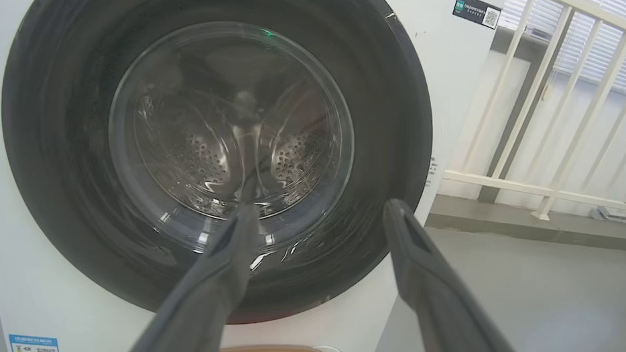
Need depth of the surface at <33, 135> from the camera. 0.346 meters
What's the straight distance from the surface at <492, 196> over to the surface at <33, 135>? 2.036 meters
Is the distance from the camera to the surface at <19, 235> greater than the distance to the surface at <190, 304>? (yes/no) Yes
Relative to the camera, is the surface at <59, 41> nearer than the surface at <309, 202>? (yes/no) Yes
Check which of the surface at <492, 196> and the surface at <420, 108> is farther from the camera. The surface at <492, 196>
Judging from the image, how far is the surface at <59, 41> from the surface at <190, 304>? 0.377 meters
